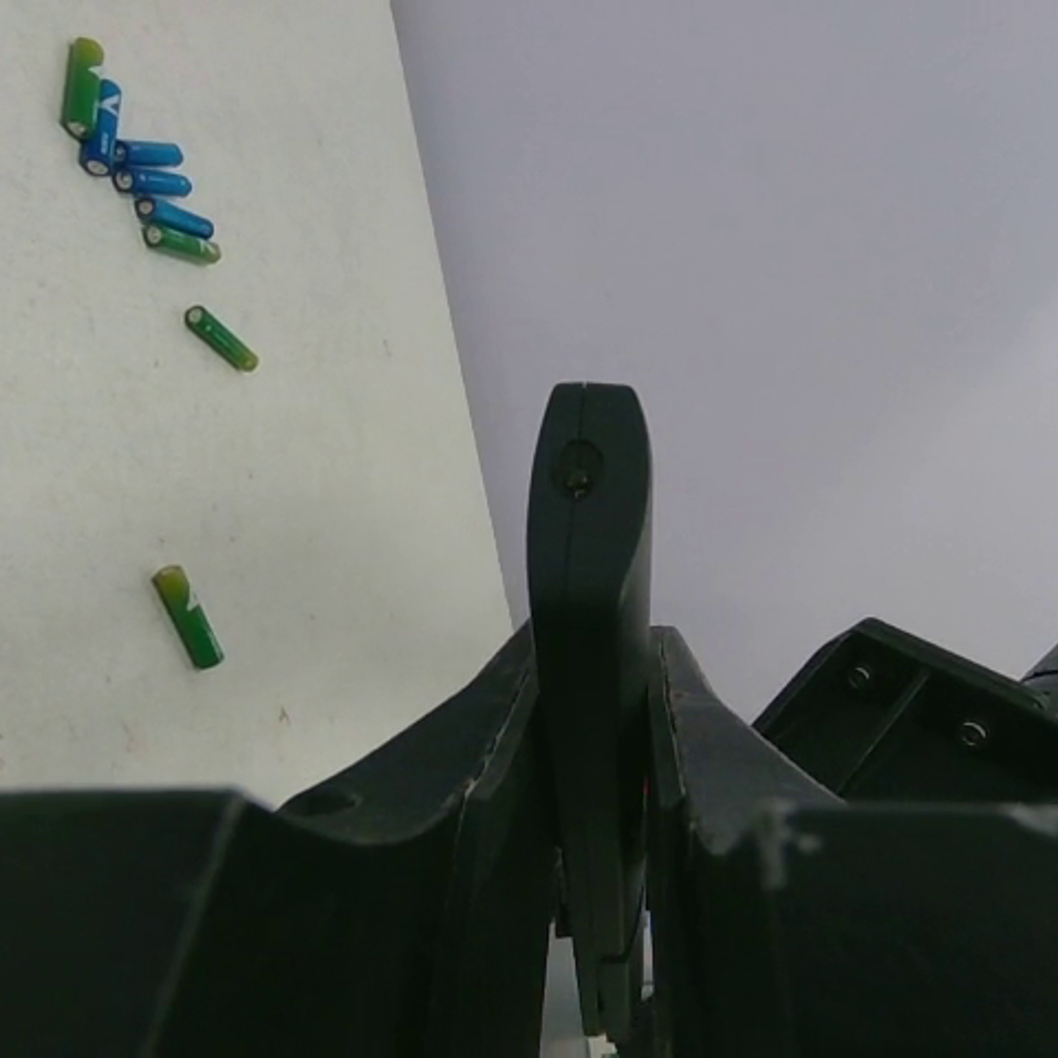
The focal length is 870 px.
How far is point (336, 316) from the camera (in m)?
0.547
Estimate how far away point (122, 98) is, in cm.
36.6
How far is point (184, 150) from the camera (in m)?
0.408
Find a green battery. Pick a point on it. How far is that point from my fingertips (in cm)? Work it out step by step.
Where the fingertips would meet: pixel (603, 638), depth ≈ 14.9 cm
Green battery: pixel (179, 596), depth ≈ 33.4 cm
Ahead = object depth − fingertip depth = 33.4 − 14.9 = 18.5 cm
Right of the fingertips ≈ -17.1 cm
Down from the fingertips ≈ 0.5 cm
Distance = √(ahead² + right² + down²) = √(18.5² + (-17.1)² + 0.5²) = 25.2 cm
